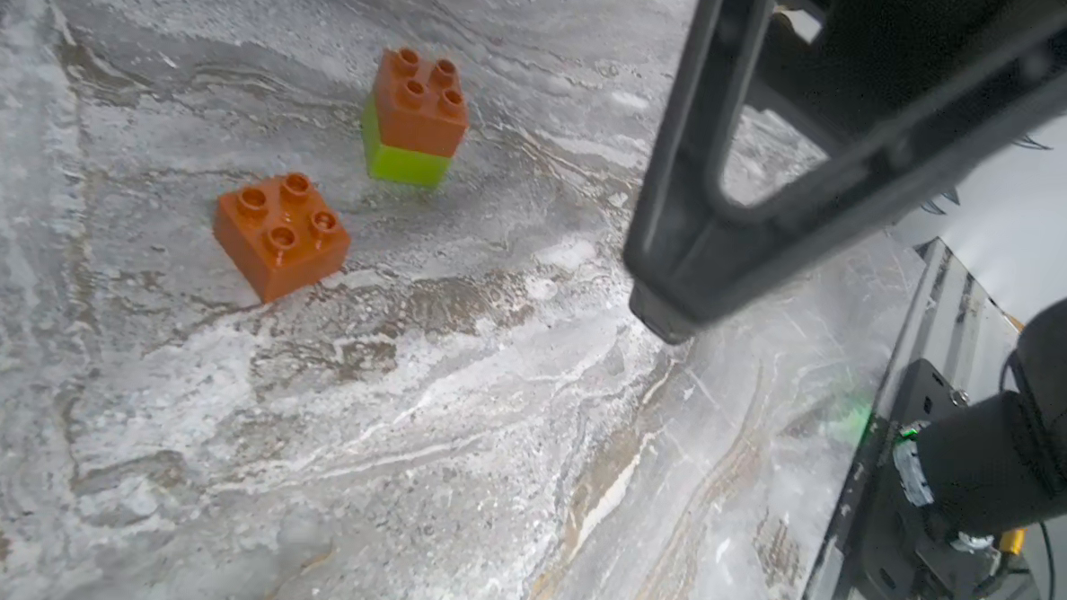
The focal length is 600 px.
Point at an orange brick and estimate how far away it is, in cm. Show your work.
Position in the image: (284, 236)
Edge pixels: (236, 264), (322, 201)
Size in pixels = sqrt((322 - 236)^2 + (264 - 201)^2) = 107 px
True size ≈ 3.4 cm
Distance = focal length * true size / size in pixels = 600 * 3.4 / 107 = 19.1 cm
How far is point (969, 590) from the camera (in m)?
0.31
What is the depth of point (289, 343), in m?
0.20
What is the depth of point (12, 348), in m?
0.16
